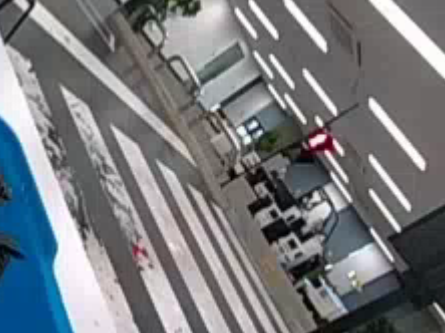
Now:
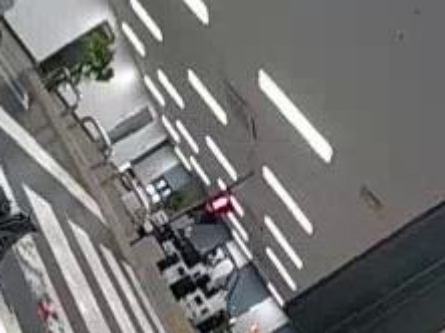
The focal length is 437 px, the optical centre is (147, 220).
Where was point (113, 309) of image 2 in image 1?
[202, 249]
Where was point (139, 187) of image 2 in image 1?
[230, 128]
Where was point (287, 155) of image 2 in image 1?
[400, 81]
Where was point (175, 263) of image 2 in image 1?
[267, 206]
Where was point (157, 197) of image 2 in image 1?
[248, 139]
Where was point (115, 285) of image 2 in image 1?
[204, 226]
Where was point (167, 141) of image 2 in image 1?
[260, 78]
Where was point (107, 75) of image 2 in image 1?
[194, 8]
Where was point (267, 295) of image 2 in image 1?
[369, 241]
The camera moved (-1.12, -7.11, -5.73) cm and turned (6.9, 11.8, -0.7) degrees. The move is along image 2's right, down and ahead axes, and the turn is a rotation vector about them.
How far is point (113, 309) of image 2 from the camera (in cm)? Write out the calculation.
Match in image 1: (202, 249)
Lens distortion: small
Without the rotation = (202, 249) rotated by (-6.9, -11.8, 0.7) degrees = (111, 303)
Shift in y = 303 - 309 = -6 px, too small to triangulate
Depth ≈ 433.0 cm
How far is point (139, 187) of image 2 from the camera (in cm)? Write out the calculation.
Match in image 1: (230, 128)
Lens distortion: small
Without the rotation = (230, 128) rotated by (-6.9, -11.8, 0.7) degrees = (139, 184)
Shift in y = 184 - 187 = -3 px, too small to triangulate
Depth ≈ 784.3 cm
